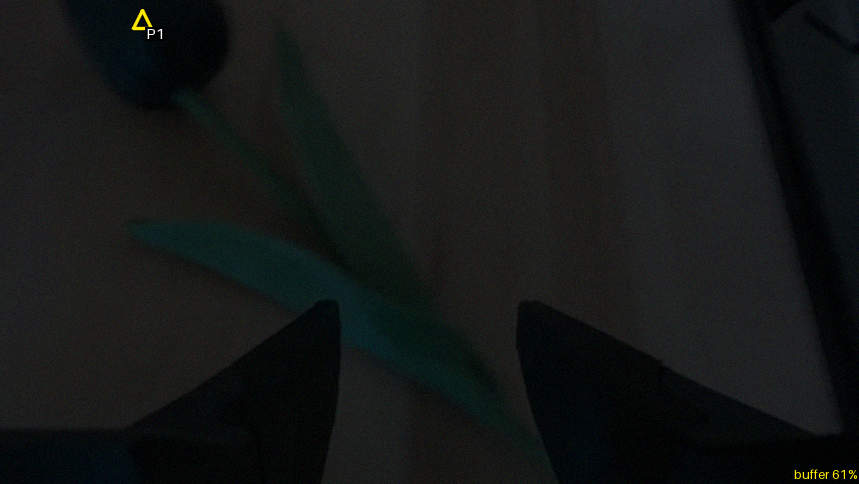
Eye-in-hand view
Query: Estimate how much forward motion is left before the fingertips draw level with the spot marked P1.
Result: Estimated 3.5 cm.
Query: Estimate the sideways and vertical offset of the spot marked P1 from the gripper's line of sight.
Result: Translate 6.8 cm to the left and 6.1 cm up.
